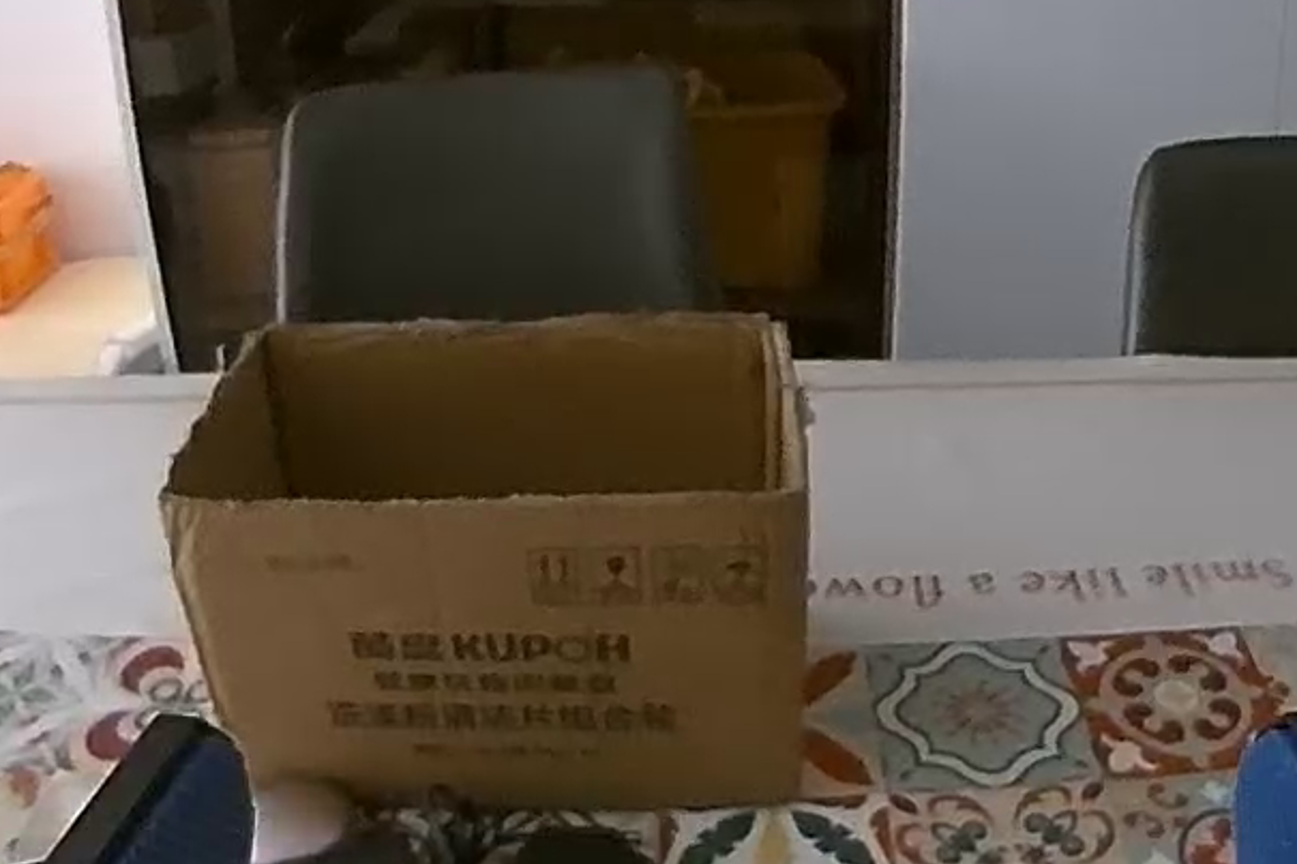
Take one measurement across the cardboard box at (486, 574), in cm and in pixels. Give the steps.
True size ≈ 20.4 cm
Opposite edges: (483, 324), (489, 803)
Size in pixels = sqrt((489 - 483)^2 + (803 - 324)^2) = 479 px
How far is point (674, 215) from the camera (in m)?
1.166
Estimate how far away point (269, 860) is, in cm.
45.2
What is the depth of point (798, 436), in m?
0.475
